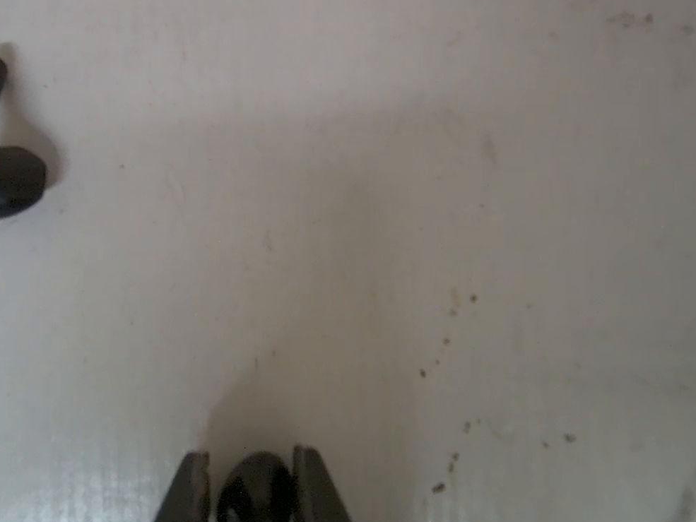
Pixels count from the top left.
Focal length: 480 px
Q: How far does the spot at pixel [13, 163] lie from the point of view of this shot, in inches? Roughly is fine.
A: about 3 in
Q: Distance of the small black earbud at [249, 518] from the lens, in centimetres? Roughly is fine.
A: about 10 cm
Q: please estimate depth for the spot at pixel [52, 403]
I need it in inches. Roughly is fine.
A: about 4 in
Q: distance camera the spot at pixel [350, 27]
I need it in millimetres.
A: about 98 mm
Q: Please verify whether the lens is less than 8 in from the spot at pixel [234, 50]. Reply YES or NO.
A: YES
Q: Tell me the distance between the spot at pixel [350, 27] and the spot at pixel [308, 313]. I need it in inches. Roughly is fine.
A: about 2 in
